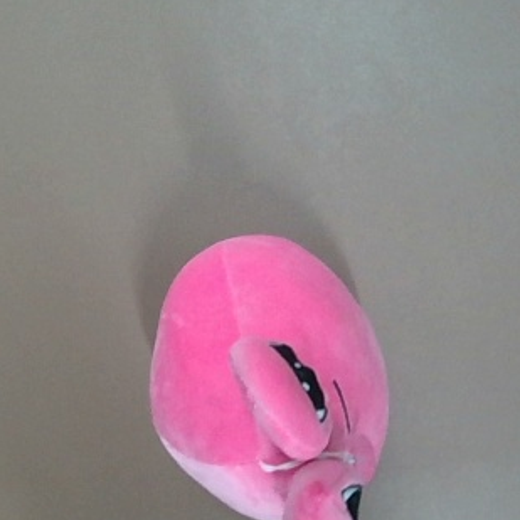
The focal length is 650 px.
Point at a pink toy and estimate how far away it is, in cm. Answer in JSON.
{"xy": [263, 379], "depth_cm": 29.4}
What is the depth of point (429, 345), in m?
0.461
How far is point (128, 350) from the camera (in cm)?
49.7
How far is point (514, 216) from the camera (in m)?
0.433
